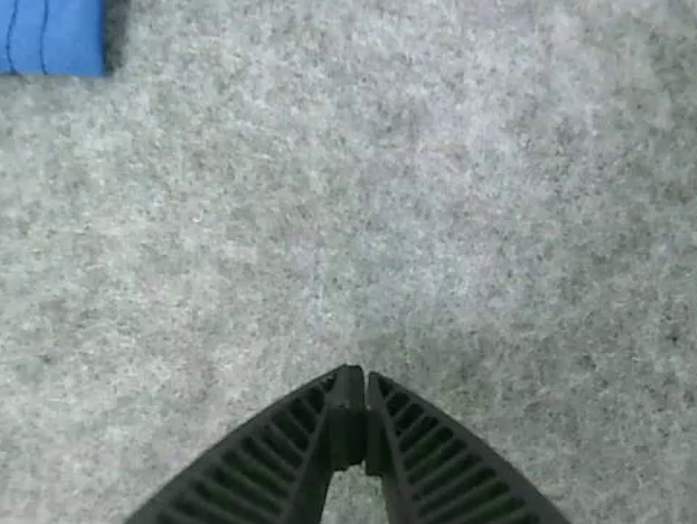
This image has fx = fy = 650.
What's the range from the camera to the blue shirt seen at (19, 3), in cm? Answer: 14.1 centimeters
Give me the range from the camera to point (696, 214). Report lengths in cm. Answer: 13.9 centimeters
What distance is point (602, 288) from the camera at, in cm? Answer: 13.8 centimeters
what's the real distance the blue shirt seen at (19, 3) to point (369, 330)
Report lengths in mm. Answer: 98 millimeters
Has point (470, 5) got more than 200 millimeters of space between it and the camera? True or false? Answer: False
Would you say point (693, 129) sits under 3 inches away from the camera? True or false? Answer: False
